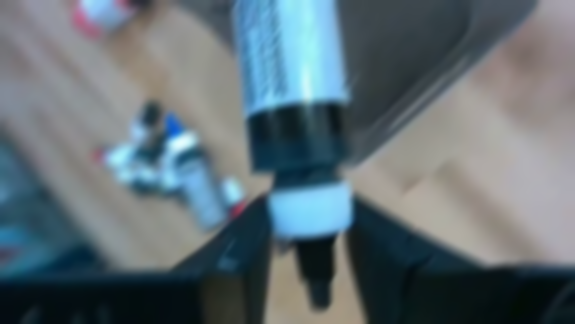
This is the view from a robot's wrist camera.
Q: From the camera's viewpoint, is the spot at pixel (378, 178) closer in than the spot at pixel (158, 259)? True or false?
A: true
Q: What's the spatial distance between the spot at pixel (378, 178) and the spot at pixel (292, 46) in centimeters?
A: 18.1 cm
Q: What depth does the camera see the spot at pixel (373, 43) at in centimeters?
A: 21.9 cm
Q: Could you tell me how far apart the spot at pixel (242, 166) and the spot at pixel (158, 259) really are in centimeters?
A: 20.1 cm
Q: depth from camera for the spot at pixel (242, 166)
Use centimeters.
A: 29.7 cm
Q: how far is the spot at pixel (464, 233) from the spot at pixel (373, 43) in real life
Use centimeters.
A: 16.4 cm
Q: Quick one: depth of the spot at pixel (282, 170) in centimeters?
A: 9.0 cm
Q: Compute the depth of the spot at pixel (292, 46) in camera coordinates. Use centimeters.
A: 8.9 cm
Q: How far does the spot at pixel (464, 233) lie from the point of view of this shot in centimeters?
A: 23.0 cm
